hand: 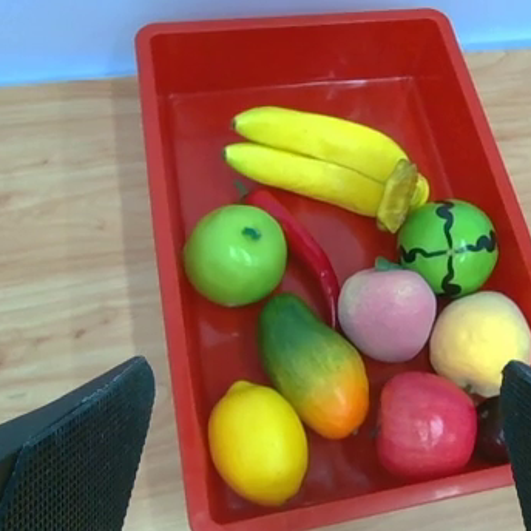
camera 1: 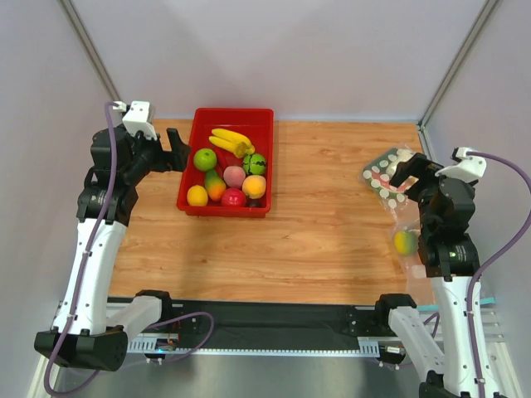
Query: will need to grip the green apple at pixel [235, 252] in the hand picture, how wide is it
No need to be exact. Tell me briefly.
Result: roughly 0.08 m
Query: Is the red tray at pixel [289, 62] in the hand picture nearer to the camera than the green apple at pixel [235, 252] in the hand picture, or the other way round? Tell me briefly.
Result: Looks like the green apple.
